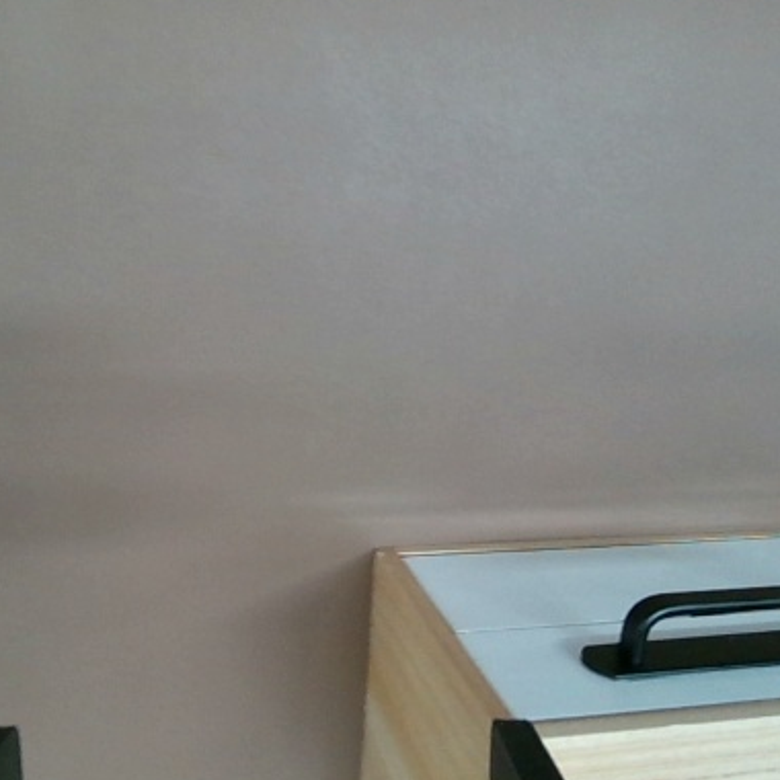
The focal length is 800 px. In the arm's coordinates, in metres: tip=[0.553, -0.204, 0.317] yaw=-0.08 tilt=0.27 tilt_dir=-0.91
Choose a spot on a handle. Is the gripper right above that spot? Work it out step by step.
Handle: pixel (766, 604)
Spot straight below the gripper: (190, 393)
Error right in the picture ≈ 0.266 m
Error up in the picture ≈ -0.085 m
Picture right, in the arm's axes = (cos(yaw), sin(yaw)) = (cos(-0.08), sin(-0.08)) = (0.997, -0.080)
Picture up, in the arm's axes = (-sin(yaw), cos(yaw)) = (0.080, 0.997)
Move = error right × picture right + error up × picture up = 0.266 × (0.997, -0.080) + (-0.085) × (0.080, 0.997) = (0.258, -0.106) m
Goal = tip + move = (0.553, -0.204) + (0.258, -0.106) = (0.811, -0.310) m
Length of the move = √(0.258² + (-0.106)²) = 0.279 m
Lined up (within 0.02 m)? 0.279 ≥ 0.02, so no
